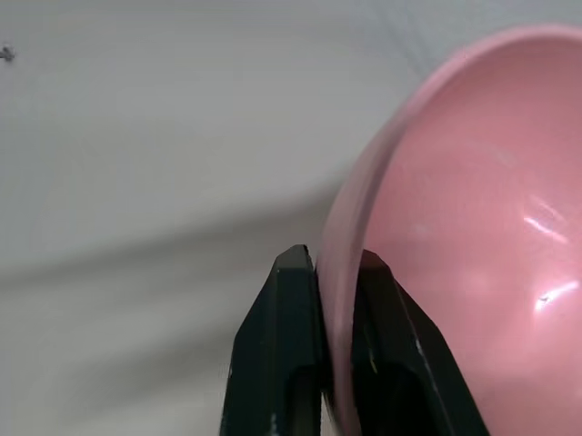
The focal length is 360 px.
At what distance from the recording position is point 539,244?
142 millimetres

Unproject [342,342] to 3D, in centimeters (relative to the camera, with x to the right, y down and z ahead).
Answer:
(1.0, 2.2, 6.3)

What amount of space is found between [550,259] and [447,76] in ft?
0.38

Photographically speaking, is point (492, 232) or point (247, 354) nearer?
point (247, 354)

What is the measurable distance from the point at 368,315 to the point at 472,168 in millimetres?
87

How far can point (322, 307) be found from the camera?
0.221 ft

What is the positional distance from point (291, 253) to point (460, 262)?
7.8 cm

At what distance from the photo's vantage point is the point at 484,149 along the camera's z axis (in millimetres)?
124

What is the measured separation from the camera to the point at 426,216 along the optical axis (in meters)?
0.12

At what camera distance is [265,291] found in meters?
0.07

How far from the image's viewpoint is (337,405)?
6.1 centimetres

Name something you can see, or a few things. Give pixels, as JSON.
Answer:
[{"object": "thin pink wall", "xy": [436, 263]}]

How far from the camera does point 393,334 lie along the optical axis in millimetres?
61

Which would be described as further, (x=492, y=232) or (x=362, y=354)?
(x=492, y=232)

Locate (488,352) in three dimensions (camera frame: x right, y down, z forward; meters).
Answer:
(0.078, 0.052, 0.137)

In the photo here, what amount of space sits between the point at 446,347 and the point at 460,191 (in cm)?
7.9

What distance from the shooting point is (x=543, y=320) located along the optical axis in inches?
5.70
